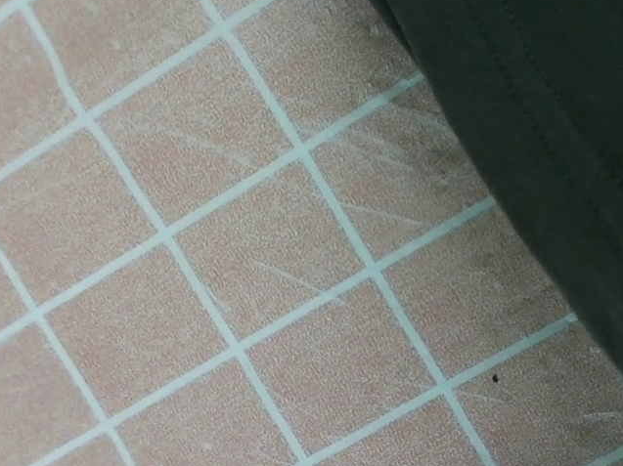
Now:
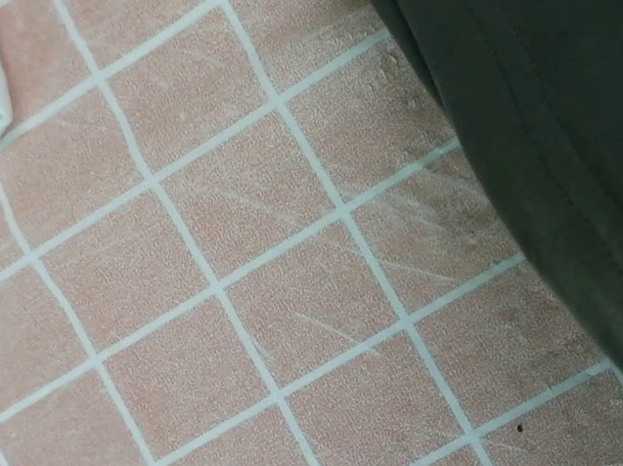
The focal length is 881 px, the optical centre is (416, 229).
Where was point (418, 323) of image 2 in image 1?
[385, 271]
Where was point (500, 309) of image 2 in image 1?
[473, 254]
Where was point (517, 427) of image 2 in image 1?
[492, 377]
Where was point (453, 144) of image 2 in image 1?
[420, 76]
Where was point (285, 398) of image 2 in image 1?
[244, 351]
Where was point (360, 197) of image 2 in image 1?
[320, 135]
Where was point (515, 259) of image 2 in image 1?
[490, 201]
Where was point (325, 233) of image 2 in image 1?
[282, 174]
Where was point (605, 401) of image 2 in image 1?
[585, 348]
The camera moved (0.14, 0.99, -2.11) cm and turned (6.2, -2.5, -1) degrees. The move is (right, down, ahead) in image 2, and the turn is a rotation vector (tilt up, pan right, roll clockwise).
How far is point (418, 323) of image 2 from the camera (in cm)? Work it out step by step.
Same point in image 1: (385, 271)
Lens distortion: small
Without the rotation = (385, 271) rotated by (-6.2, 2.5, 1) degrees = (422, 367)
Disparity in y = 367 - 323 = 44 px
Pixels from centre = 367 - 229 = 138 px
Depth = (focal length × move down - pixels from centre × move ahead) / disparity = (881 × 0.99 - 138 × (-2.11)) / 44 = (872.19 - (-291.18)) / 44 = 1163.37 / 44 = 26.4 cm
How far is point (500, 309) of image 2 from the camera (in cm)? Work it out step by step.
Same point in image 1: (473, 254)
Lens distortion: small
Without the rotation = (473, 254) rotated by (-6.2, 2.5, 1) degrees = (511, 352)
Disparity in y = 352 - 309 = 43 px
Pixels from centre = 352 - 229 = 123 px
Depth = (focal length × move down - pixels from centre × move ahead) / disparity = (881 × 0.99 - 123 × (-2.11)) / 43 = (872.19 - (-259.53)) / 43 = 1131.72 / 43 = 26.3 cm
